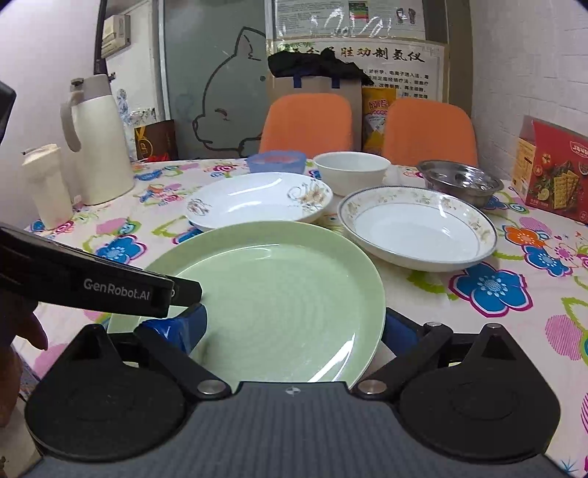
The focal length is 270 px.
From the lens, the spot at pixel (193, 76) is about 144.9cm away.
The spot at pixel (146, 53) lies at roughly 141.1cm from the camera.
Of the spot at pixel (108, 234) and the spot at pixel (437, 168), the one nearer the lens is the spot at pixel (108, 234).
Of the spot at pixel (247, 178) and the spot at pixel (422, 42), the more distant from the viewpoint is the spot at pixel (422, 42).
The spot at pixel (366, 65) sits 115.9cm from the camera.
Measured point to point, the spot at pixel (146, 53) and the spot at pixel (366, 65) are 151.3cm apart.
